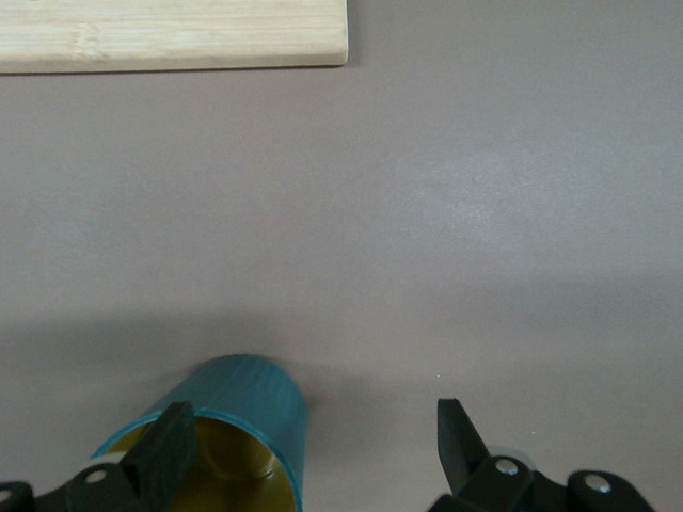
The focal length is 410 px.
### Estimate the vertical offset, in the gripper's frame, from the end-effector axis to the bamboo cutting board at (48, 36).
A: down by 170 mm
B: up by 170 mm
B

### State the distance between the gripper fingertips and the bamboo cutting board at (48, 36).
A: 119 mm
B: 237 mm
B

